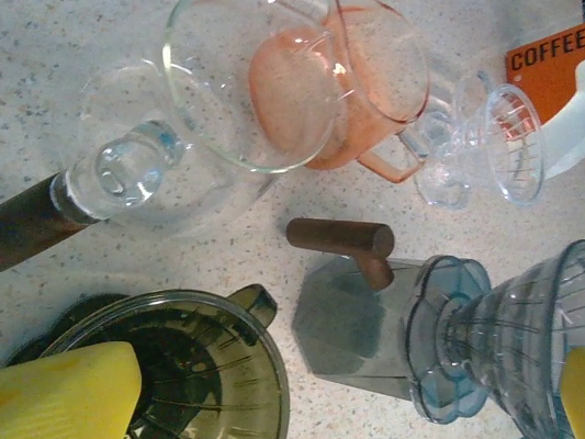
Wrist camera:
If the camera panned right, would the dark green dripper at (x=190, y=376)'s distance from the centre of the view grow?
yes
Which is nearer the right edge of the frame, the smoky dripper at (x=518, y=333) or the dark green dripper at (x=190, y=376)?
the smoky dripper
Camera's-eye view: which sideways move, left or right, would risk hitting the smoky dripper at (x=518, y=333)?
right
